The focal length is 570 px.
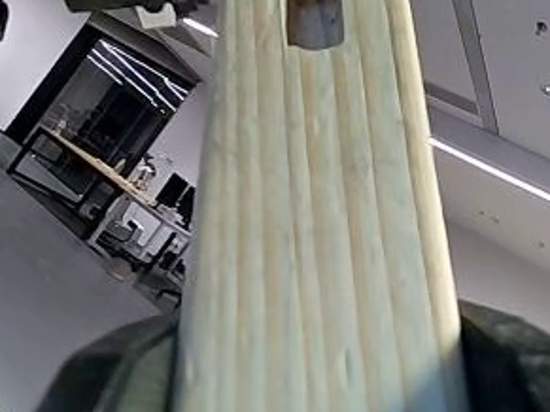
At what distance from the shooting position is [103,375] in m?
0.069

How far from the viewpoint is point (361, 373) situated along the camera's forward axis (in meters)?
0.073

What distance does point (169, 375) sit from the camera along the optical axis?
0.078 m

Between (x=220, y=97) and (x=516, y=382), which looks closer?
(x=516, y=382)

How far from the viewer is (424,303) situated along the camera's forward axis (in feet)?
0.255

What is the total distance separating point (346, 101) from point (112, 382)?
0.058m

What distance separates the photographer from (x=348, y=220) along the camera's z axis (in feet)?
0.284

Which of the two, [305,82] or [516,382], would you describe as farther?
[305,82]

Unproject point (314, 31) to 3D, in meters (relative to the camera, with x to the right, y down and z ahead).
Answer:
(0.008, -0.033, 0.111)

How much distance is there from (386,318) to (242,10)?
0.067 meters

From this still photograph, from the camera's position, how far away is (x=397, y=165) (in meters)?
0.091

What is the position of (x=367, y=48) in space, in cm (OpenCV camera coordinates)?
(1.7, -2.8, 10.5)

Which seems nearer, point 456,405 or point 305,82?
point 456,405

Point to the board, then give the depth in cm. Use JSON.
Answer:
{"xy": [312, 288], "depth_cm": 8.1}

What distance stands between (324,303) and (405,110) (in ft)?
0.123

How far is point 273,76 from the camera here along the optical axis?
4.07 inches

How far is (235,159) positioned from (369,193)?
0.074 ft

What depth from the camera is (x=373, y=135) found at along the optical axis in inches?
3.72
